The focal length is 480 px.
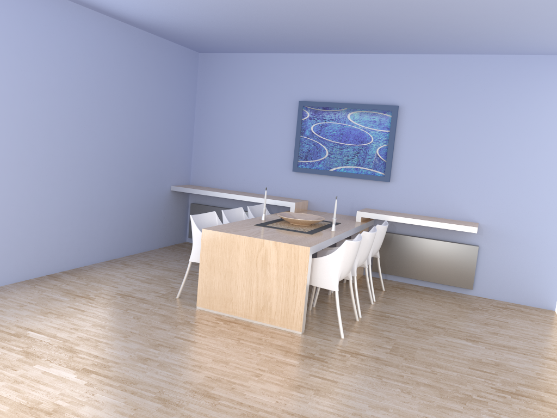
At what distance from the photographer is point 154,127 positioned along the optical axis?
607cm

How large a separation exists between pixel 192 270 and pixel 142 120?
1.93 metres

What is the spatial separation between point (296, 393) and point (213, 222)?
224cm

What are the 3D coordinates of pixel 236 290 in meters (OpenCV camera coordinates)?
(-0.35, 0.70, 4.10)

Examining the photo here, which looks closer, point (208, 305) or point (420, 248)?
point (208, 305)

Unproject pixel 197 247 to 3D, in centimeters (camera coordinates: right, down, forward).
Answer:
(-74, 36, 441)

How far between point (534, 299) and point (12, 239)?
212 inches

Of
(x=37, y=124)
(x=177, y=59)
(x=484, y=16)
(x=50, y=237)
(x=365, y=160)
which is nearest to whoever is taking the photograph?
(x=484, y=16)

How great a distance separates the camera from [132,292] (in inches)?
180

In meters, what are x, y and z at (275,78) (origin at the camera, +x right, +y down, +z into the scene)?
(-0.04, -1.71, 6.32)

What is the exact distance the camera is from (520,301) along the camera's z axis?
5.36 meters

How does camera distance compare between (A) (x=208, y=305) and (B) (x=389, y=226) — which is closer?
(A) (x=208, y=305)

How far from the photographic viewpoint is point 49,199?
4.76 meters

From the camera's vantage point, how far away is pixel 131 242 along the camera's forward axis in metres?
5.96

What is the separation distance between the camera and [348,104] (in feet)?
19.3

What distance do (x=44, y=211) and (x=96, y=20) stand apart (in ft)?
6.68

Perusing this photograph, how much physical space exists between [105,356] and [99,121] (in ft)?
9.50

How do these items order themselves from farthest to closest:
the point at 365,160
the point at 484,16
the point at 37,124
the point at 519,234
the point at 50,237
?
1. the point at 365,160
2. the point at 519,234
3. the point at 50,237
4. the point at 37,124
5. the point at 484,16

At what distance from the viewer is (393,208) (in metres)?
5.84

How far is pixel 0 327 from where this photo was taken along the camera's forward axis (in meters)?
3.50

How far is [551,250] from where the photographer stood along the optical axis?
520 cm

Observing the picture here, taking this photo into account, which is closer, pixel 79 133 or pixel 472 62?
pixel 79 133

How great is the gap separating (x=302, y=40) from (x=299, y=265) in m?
2.82
